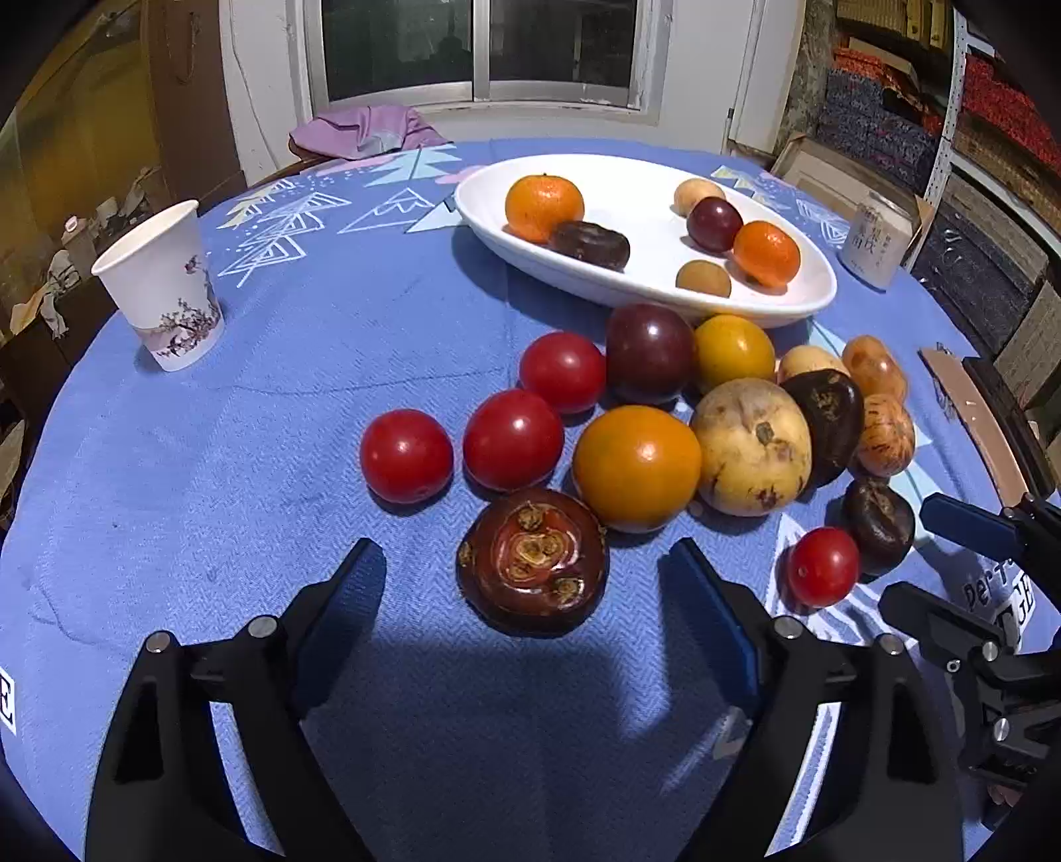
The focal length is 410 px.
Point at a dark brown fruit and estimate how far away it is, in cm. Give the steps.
Pixel: (532, 557)
Edge pixels: (457, 562), (608, 562)
Size in pixels = 608 - 457 = 151 px
True size: about 4.0 cm
Distance from the camera = focal length * true size / size in pixels = 410 * 4.0 / 151 = 10.9 cm
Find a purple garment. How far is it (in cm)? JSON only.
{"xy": [344, 132], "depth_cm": 72.8}
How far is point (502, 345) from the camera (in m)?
0.18
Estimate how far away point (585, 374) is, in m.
0.14
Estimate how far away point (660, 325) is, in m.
0.14
